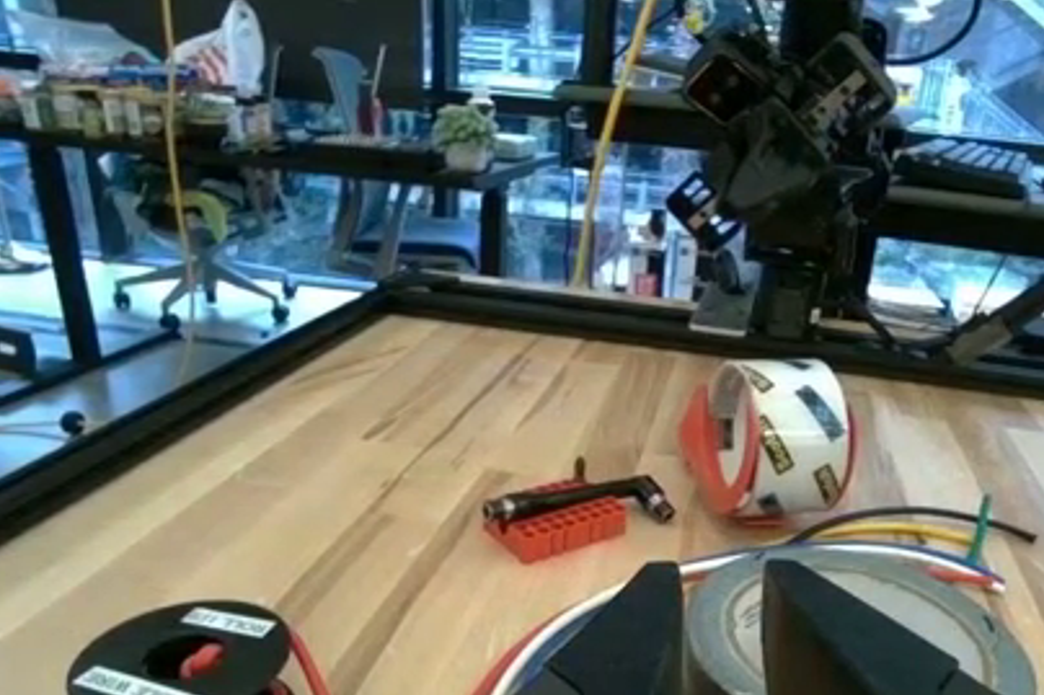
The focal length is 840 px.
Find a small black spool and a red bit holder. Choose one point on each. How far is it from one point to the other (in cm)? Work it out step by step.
Small black spool: pixel (135, 693), depth ≈ 26.5 cm
Red bit holder: pixel (582, 525), depth ≈ 43.4 cm
Offset in the image plane ≈ 13.9 cm
Depth offset = 43.4 − 26.5 = 16.9 cm
Distance = √(offset in the image plane² + depth offset²) = √(13.9² + 16.9²) = 21.9 cm
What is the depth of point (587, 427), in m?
0.576
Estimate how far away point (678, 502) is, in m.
0.487
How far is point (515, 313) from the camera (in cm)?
77.0
